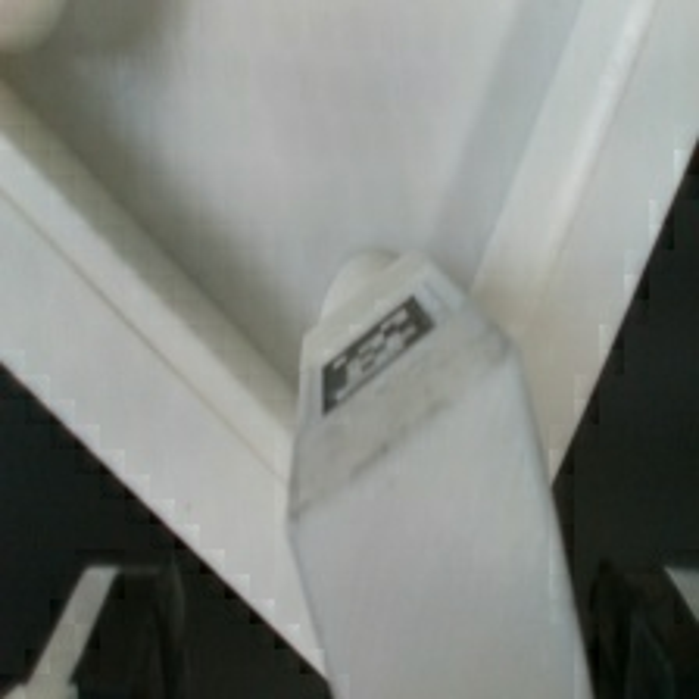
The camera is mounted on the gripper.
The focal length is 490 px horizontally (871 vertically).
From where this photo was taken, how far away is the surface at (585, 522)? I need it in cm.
16.3 cm.

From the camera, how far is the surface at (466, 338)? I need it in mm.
70 mm.

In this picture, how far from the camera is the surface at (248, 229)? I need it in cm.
14.2 cm.

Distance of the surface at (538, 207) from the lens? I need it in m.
0.126 m.

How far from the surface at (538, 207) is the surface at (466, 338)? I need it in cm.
6.7 cm.

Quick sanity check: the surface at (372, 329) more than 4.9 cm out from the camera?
Yes.

